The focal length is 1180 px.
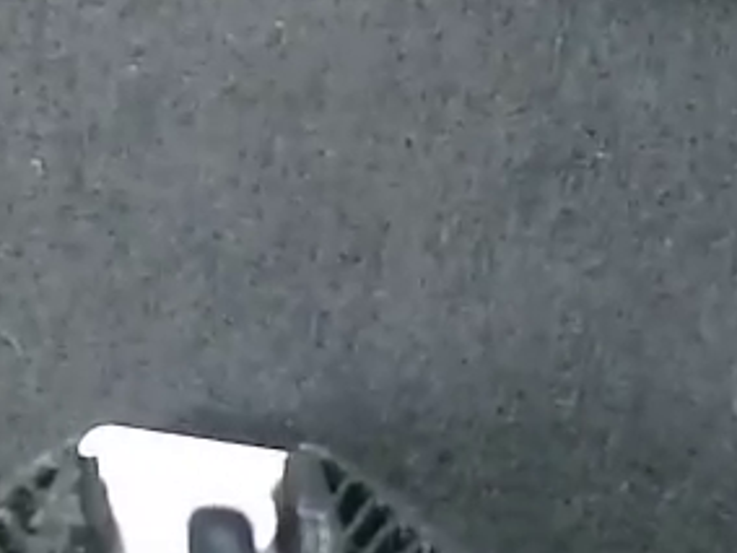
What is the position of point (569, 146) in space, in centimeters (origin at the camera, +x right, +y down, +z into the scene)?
(2.7, -1.8, 16.4)

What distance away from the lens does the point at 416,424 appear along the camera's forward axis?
159 mm

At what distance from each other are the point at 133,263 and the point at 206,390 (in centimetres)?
2.1

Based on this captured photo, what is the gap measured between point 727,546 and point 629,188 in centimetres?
4.9

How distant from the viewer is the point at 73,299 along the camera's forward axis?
0.536 ft

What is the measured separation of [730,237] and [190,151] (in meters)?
0.074

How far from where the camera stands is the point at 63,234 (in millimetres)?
165

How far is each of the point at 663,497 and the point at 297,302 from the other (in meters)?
0.055

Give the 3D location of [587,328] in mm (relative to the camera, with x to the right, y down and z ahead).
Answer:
(29, 7, 161)

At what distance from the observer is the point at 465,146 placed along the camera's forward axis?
0.541 feet

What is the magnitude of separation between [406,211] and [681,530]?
0.056 metres

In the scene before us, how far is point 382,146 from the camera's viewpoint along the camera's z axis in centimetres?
16.5

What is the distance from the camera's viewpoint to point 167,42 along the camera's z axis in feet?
0.553

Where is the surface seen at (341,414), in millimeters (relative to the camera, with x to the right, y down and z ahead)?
(-4, 19, 160)

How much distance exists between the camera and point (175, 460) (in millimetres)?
132

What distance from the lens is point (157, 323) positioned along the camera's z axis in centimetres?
16.3

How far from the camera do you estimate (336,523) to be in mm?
118
